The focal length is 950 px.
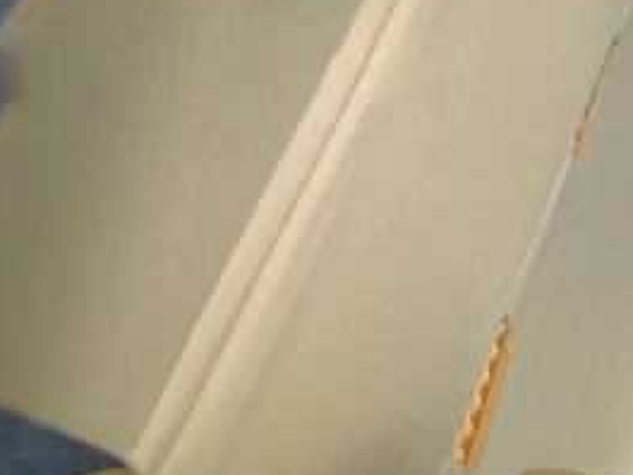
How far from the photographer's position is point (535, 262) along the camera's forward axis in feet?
0.41

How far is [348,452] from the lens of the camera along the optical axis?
0.329ft

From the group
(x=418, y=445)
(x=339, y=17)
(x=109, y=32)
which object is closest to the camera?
(x=109, y=32)

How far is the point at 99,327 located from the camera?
0.07m

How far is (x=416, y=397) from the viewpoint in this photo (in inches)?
4.23

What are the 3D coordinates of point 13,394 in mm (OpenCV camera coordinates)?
(-20, 10, 62)

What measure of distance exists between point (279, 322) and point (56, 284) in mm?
30

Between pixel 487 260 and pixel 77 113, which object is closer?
pixel 77 113

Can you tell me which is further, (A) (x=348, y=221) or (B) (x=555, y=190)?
(B) (x=555, y=190)

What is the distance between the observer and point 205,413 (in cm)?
8.5

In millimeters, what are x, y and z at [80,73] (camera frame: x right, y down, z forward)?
(-14, -10, 56)

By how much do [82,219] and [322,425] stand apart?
42mm

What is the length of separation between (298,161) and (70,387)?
0.03 metres

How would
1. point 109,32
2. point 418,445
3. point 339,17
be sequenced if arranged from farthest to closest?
point 418,445, point 339,17, point 109,32

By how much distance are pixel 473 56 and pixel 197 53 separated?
1.81 inches

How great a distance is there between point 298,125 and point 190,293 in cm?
1.9

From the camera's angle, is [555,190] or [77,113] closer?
[77,113]

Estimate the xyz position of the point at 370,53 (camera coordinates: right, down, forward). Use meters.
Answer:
(0.005, -0.018, 0.091)

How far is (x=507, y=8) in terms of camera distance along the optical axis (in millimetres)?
108

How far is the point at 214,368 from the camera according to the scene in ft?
0.28

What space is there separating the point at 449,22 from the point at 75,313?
53mm

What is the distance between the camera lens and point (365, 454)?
0.10m

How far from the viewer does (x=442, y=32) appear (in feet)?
0.33
